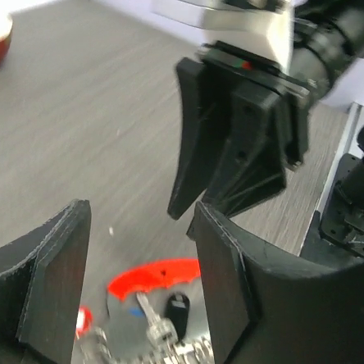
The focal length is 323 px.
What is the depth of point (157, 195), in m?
0.400
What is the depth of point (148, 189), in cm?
40.4
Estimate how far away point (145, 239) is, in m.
0.353
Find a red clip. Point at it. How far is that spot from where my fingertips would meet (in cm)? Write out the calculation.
Where the fingertips would meet: pixel (141, 208), depth ≈ 14.9 cm
Red clip: pixel (154, 274), depth ≈ 32.5 cm
Forward = object depth - fingertip depth = 32.5 - 14.9 = 17.6 cm
Right of the fingertips ≈ 0.9 cm
Down from the fingertips ≈ 8.8 cm
Total distance = √(forward² + right² + down²) = √(17.6² + 0.9² + 8.8²) = 19.7 cm
